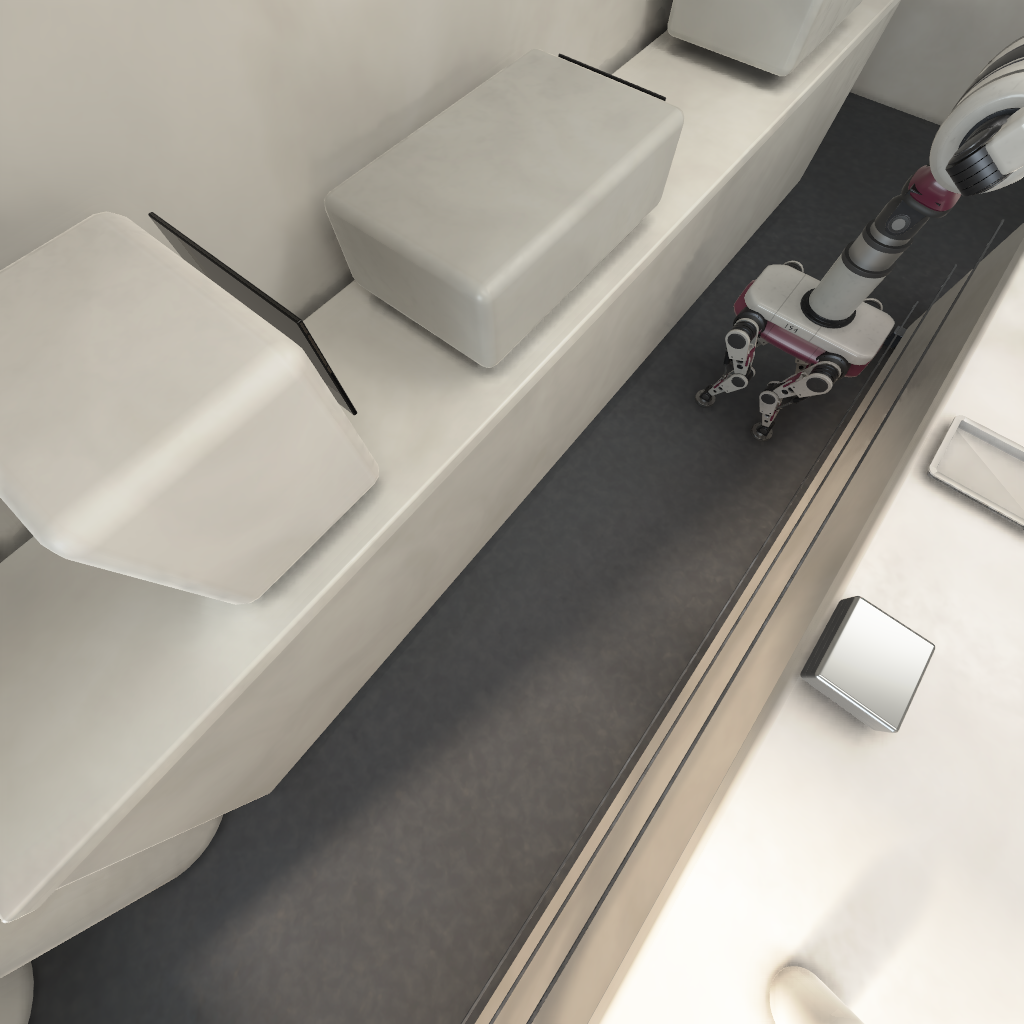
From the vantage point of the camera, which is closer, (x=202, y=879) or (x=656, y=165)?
(x=656, y=165)

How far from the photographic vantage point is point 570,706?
166.7 centimetres

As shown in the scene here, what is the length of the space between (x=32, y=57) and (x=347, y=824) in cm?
199.4

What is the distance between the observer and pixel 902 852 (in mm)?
772

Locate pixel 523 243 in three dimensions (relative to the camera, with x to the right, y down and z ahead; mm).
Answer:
(24, -563, 912)

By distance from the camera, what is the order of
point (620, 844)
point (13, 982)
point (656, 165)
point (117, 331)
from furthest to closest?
point (13, 982) > point (620, 844) > point (656, 165) > point (117, 331)

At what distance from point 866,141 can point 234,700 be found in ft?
14.848

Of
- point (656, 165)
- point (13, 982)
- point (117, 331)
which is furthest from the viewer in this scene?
point (13, 982)

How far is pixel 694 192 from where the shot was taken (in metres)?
1.379

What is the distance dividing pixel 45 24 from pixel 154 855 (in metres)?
1.862

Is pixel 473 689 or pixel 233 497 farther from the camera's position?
pixel 473 689

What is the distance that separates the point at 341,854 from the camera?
4.947 feet

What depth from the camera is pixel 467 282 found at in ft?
2.886

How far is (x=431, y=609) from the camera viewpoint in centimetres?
180.8

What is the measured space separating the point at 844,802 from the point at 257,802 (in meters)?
1.785

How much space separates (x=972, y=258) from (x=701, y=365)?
5.935ft

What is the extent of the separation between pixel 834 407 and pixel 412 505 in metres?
2.188

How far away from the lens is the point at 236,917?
144.9 centimetres

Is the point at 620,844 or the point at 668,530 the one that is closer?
the point at 620,844

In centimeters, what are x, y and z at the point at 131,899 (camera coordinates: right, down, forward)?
(-111.4, 113.5, 127.4)

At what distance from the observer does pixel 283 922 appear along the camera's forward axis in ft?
4.734

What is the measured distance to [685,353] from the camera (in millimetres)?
2267

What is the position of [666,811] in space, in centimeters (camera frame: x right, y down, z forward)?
(39.3, 76.1, 110.6)
